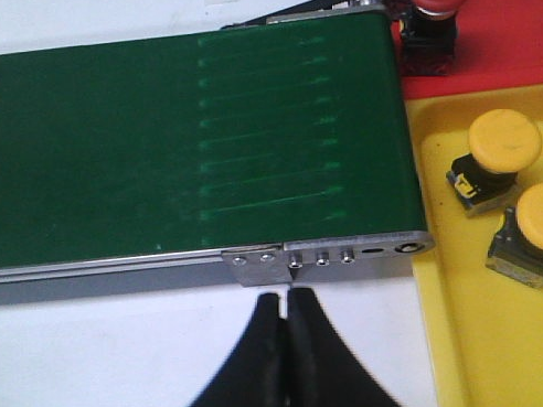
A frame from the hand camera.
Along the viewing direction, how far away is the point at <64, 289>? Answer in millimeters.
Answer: Approximately 371 mm
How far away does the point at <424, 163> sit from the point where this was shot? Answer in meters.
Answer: Approximately 0.368 m
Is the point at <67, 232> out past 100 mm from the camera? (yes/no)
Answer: Yes
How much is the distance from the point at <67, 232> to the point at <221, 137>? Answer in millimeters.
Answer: Approximately 101 mm
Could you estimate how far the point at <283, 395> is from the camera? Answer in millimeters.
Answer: Approximately 83 mm
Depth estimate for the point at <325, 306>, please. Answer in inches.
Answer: Approximately 13.6 in
